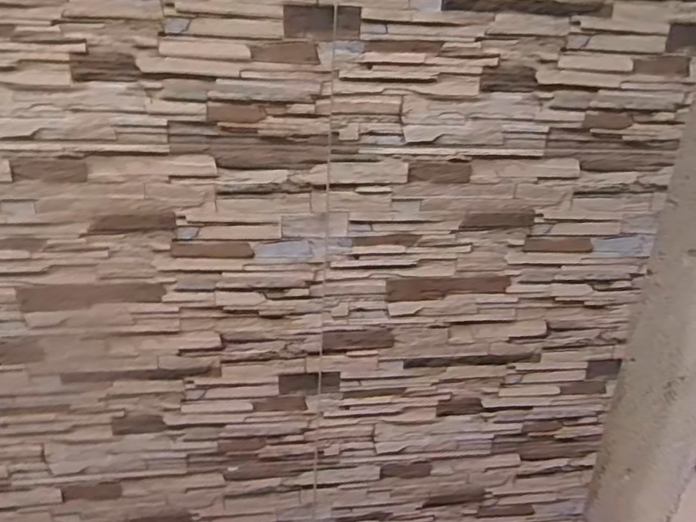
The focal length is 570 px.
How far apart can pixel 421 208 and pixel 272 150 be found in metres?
0.17

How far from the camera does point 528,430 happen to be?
76.8cm

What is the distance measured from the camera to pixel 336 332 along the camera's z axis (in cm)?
66.5

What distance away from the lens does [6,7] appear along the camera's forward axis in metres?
0.48

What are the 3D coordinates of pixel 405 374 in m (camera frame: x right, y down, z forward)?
(0.069, 0.140, 0.700)

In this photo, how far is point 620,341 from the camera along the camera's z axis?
75.1cm

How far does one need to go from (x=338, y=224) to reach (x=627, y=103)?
330 mm

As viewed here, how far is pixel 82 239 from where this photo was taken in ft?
1.85

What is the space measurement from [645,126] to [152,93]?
1.697 feet

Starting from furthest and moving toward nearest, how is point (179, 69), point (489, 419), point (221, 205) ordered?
point (489, 419)
point (221, 205)
point (179, 69)

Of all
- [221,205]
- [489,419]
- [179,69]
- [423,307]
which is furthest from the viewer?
[489,419]

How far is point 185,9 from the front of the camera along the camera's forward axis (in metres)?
0.51

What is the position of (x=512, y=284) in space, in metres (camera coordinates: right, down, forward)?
(0.194, 0.028, 0.688)

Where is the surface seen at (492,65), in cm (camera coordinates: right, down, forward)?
(14.4, -19.7, 58.6)

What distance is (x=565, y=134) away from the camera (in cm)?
63.3

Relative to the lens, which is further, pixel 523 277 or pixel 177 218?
pixel 523 277

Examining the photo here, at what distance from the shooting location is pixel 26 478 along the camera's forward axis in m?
0.65

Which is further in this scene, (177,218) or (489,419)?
(489,419)

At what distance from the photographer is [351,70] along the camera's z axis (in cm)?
56.1

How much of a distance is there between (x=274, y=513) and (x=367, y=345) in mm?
269

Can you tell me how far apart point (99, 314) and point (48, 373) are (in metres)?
0.09

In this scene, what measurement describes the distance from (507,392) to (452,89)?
1.286ft

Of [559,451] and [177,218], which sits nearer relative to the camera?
[177,218]
